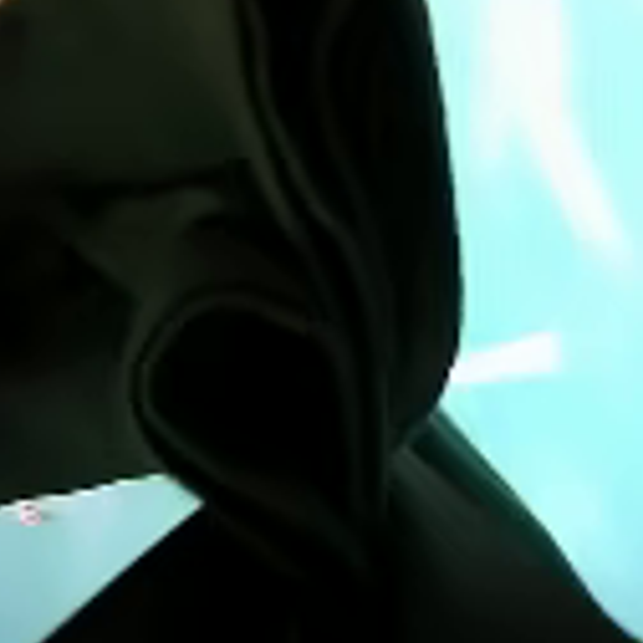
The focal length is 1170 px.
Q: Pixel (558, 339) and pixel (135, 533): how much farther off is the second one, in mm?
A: 81 mm behind.
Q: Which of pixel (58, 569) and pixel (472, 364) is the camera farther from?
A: Farther: pixel (58, 569)
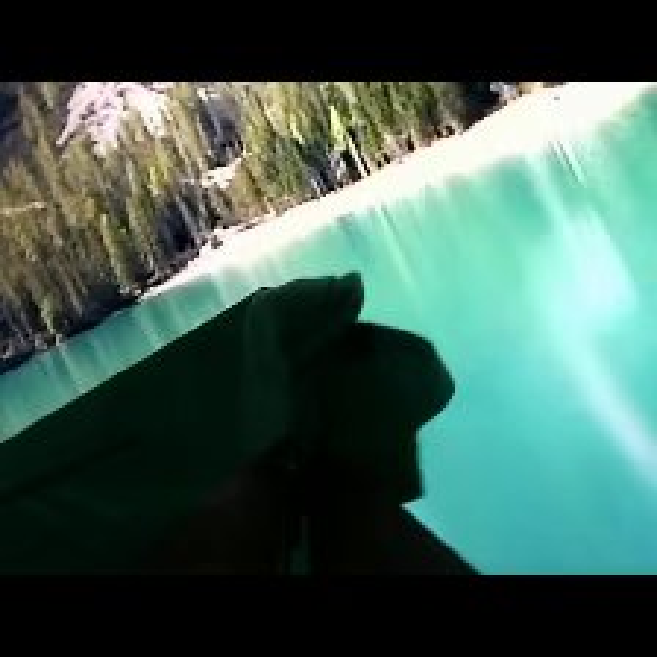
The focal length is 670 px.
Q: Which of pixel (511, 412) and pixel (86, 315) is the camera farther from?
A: Farther: pixel (86, 315)
